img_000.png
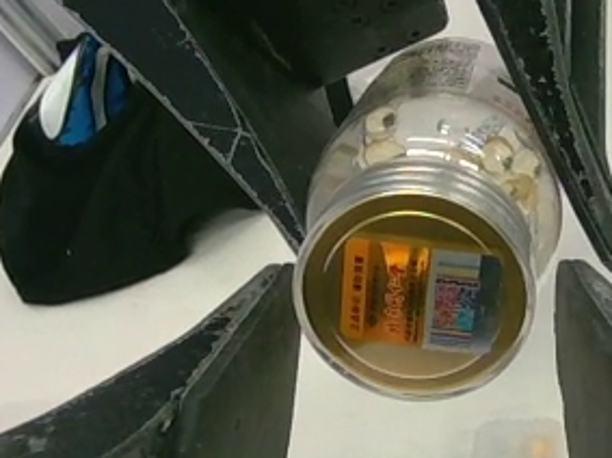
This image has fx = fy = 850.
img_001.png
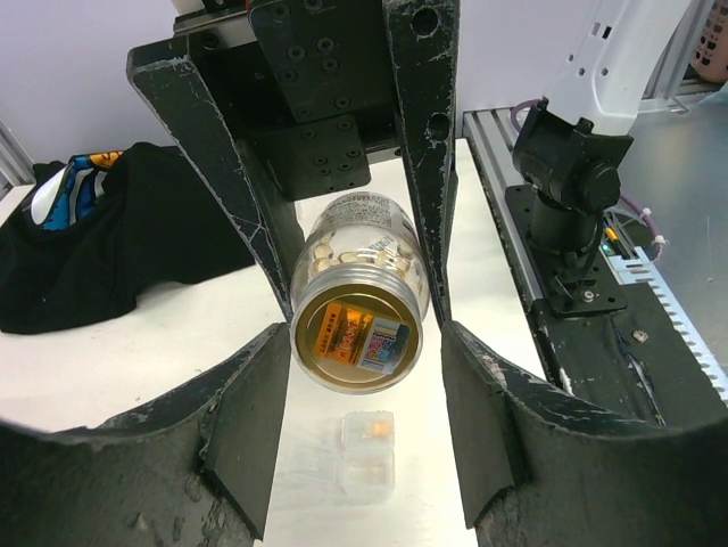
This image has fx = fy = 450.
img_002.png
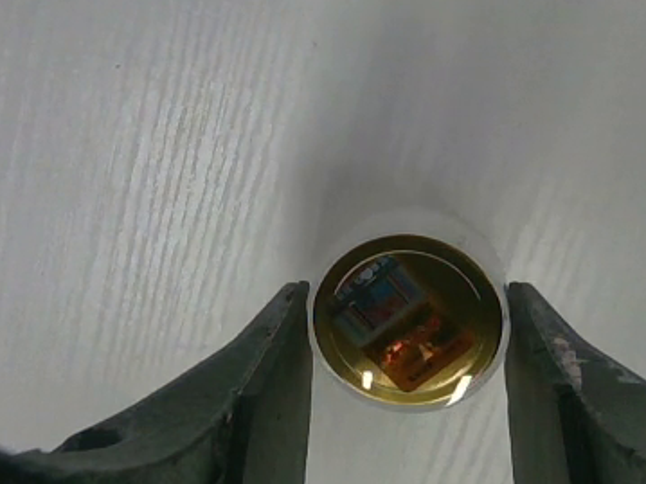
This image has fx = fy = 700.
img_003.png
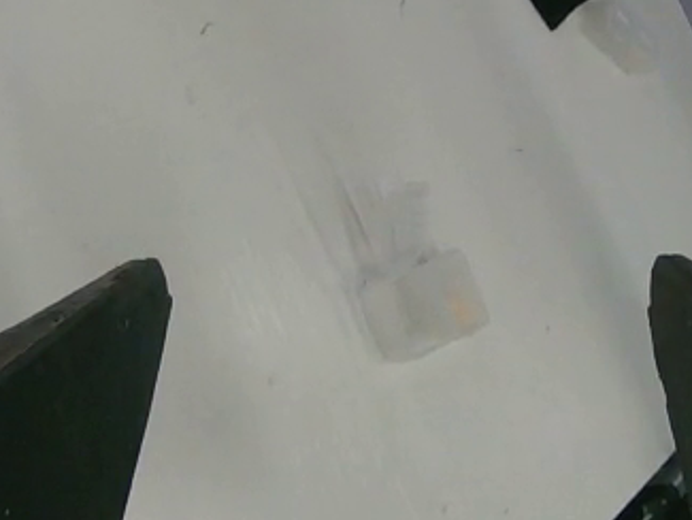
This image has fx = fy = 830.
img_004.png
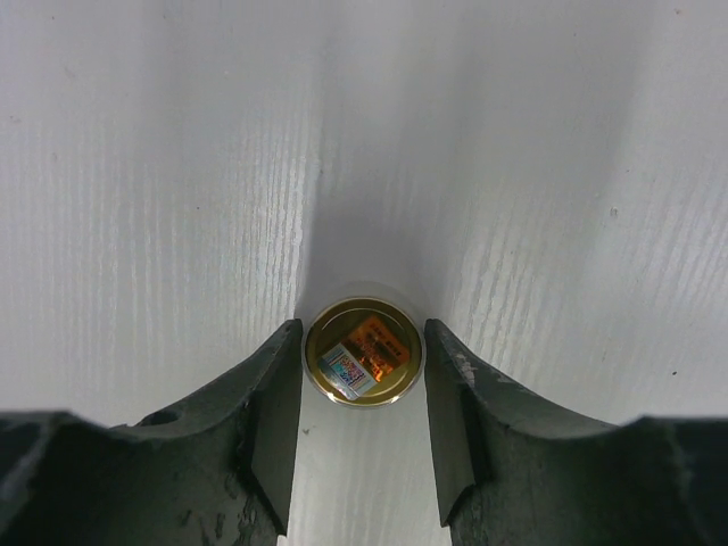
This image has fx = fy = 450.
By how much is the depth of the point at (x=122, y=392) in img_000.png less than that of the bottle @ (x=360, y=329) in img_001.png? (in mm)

34 mm

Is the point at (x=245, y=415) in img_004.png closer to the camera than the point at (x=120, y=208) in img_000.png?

yes

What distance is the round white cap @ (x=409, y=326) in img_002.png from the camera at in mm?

134 mm

